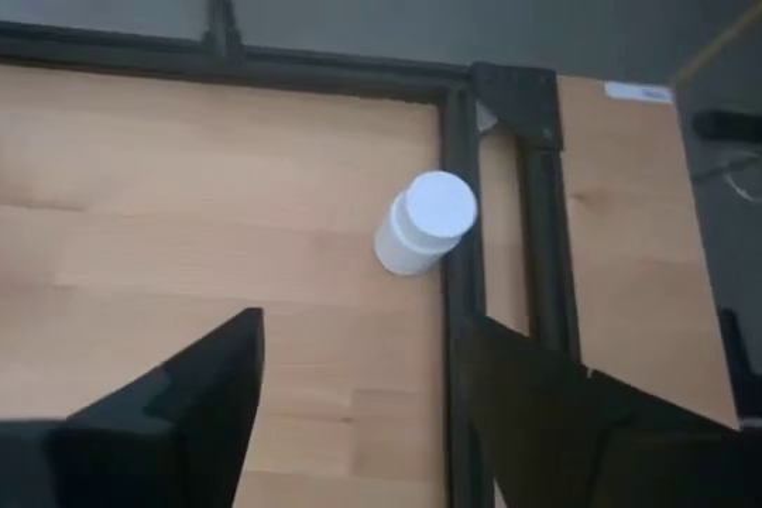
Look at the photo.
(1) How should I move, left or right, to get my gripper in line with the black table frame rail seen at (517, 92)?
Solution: Right
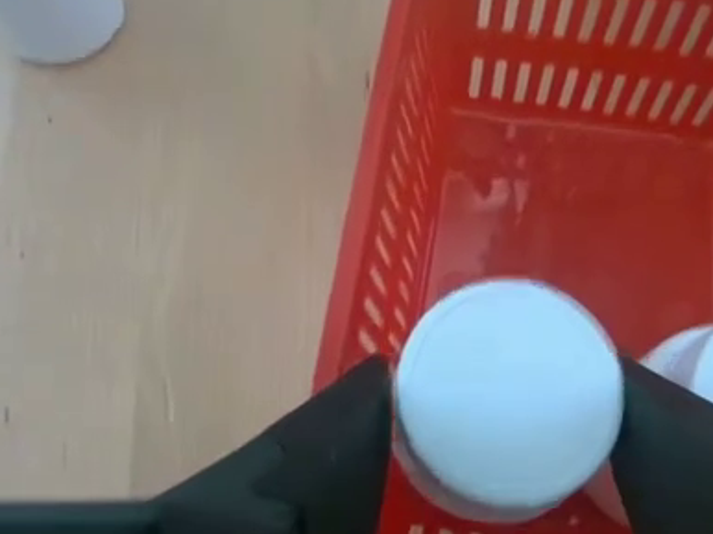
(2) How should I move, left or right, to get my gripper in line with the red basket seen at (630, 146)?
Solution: Right
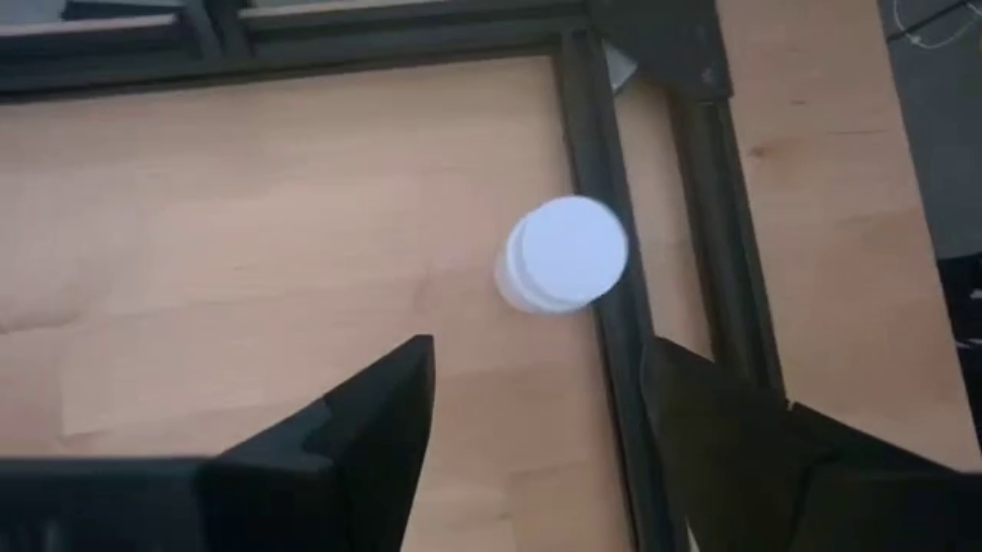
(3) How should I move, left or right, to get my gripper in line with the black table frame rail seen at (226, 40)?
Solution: Left
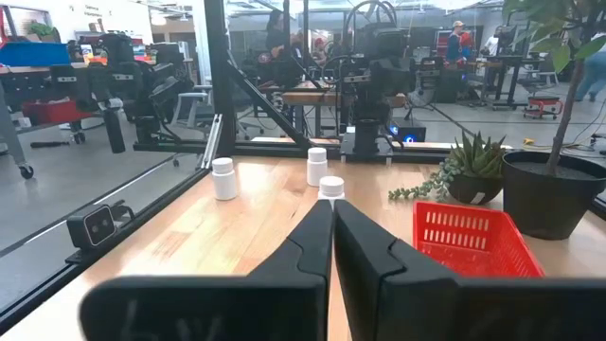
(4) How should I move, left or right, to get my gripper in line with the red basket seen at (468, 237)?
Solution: Right
